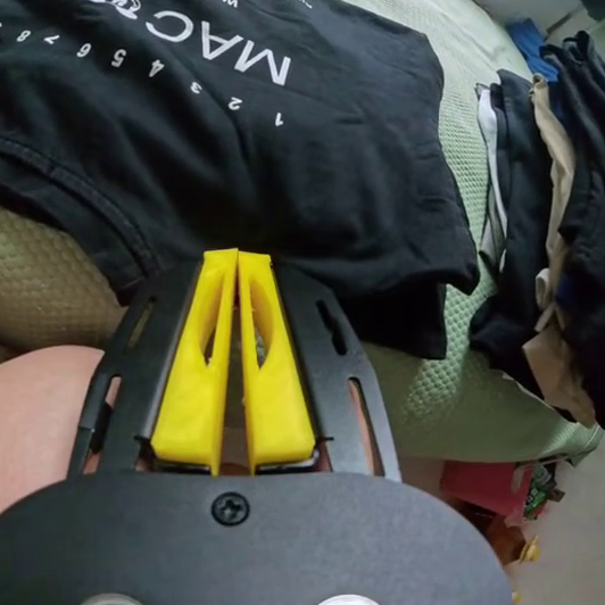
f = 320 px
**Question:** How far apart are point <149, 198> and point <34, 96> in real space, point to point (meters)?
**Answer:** 0.091m

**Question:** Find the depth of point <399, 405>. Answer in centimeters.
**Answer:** 22.3cm

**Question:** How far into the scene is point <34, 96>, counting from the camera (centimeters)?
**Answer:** 10.1cm

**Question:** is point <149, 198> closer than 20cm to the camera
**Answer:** yes

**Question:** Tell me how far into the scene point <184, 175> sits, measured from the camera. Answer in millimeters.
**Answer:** 138mm

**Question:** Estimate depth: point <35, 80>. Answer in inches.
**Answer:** 3.9in

